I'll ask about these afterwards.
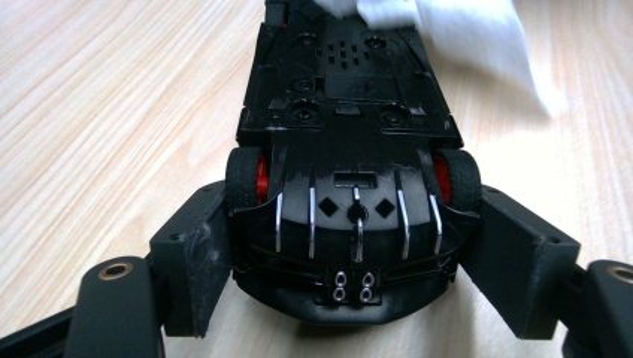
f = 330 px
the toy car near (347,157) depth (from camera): 7.9 cm.
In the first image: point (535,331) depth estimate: 6.7 cm.
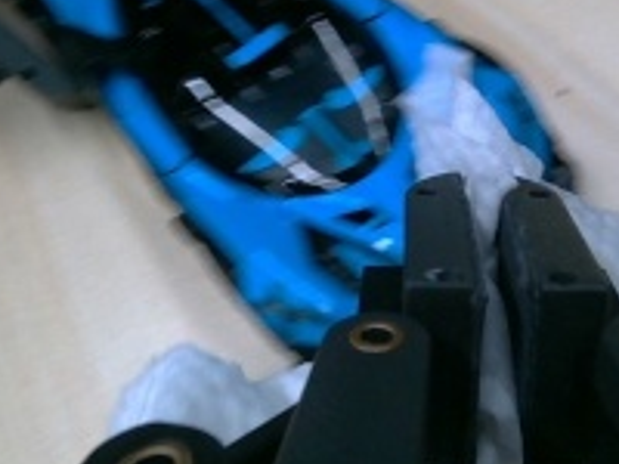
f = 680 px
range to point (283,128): 14.3 cm.
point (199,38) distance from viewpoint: 15.9 cm.
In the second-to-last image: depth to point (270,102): 9.3 cm.
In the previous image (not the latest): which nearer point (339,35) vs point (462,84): Point (339,35).
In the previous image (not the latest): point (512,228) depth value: 6.8 cm.
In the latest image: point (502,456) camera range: 8.2 cm.
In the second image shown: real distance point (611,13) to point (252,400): 12.3 cm.
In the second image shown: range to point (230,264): 13.5 cm.
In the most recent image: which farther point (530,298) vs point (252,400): Point (252,400).
